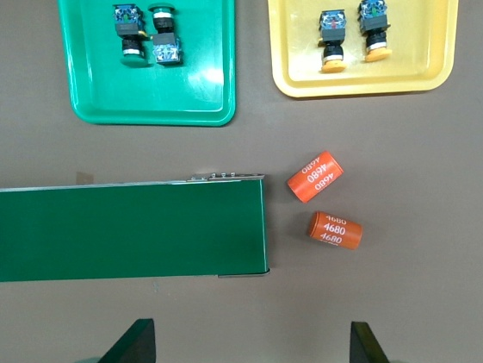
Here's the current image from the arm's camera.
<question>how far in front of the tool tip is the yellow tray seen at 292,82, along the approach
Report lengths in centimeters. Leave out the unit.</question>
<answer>37.4</answer>
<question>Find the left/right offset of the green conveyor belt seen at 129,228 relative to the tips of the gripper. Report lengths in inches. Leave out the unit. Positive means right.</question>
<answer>-8.4</answer>
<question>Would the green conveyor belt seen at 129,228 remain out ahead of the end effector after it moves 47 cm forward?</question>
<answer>Nope</answer>
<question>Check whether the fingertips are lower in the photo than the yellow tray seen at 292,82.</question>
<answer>Yep</answer>
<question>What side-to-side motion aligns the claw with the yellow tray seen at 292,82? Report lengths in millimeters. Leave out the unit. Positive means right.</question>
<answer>37</answer>
